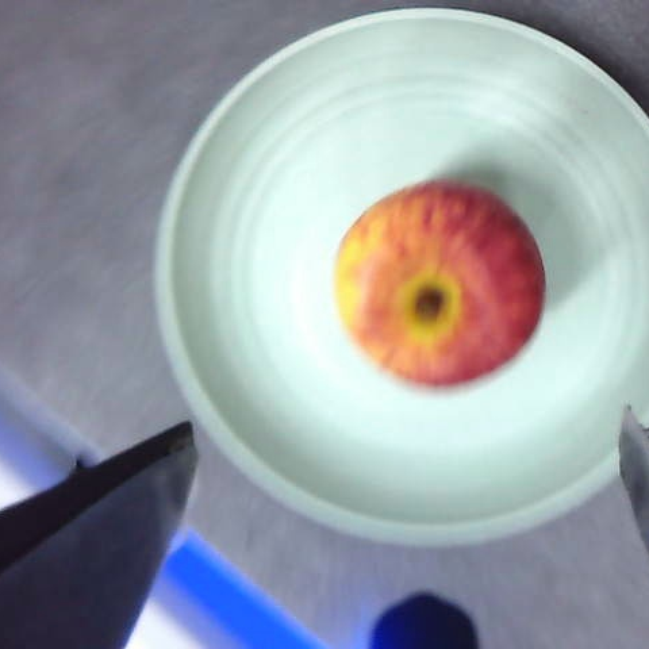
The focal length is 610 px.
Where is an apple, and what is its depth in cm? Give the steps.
Location: (438, 267)
Opposite edges: (367, 209), (513, 356)
Size in the image = sqrt((513 - 367)**2 + (356 - 209)**2) = 207 px
True size ~ 6.4 cm
Distance from the camera = focal length * true size / size in the image = 610 * 6.4 / 207 = 18.9 cm
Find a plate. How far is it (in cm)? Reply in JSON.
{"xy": [391, 100], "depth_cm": 23.2}
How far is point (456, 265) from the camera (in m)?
0.180
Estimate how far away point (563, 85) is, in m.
0.219
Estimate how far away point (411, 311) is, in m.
0.189
